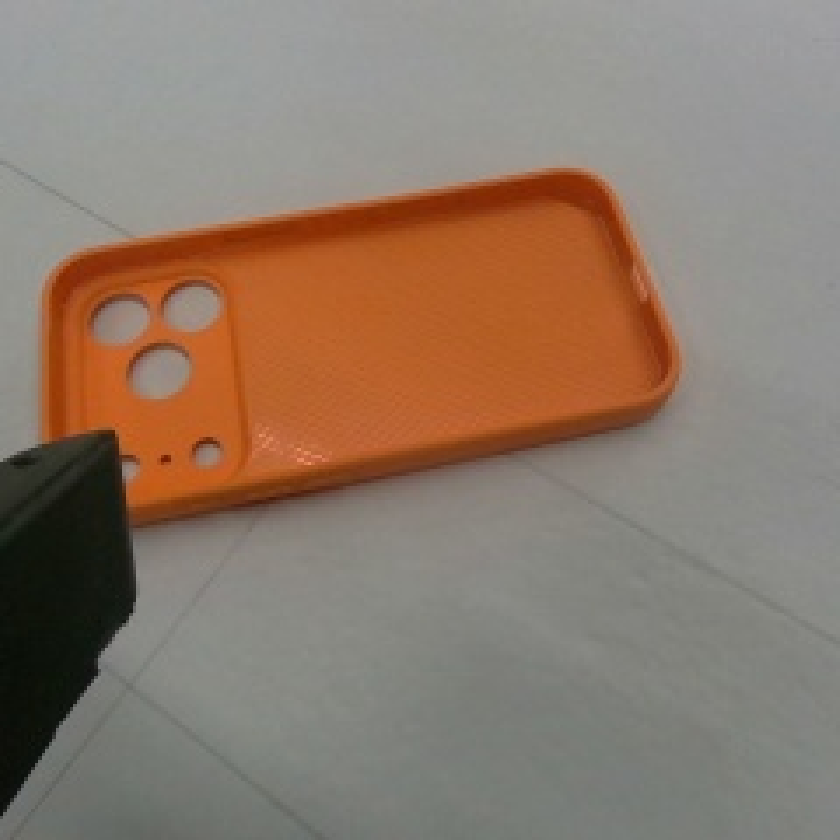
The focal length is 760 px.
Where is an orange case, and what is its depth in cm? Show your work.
Position in the image: (442, 330)
Opposite edges: (43, 400), (648, 281)
Size in pixels = √((648 − 43)² + (400 − 281)²) = 617 px
True size ≈ 15.9 cm
Depth = focal length × true size / size in pixels = 760 × 15.9 / 617 = 19.6 cm
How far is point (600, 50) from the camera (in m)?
0.244
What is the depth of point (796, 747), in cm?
15.9
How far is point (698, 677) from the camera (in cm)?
16.6
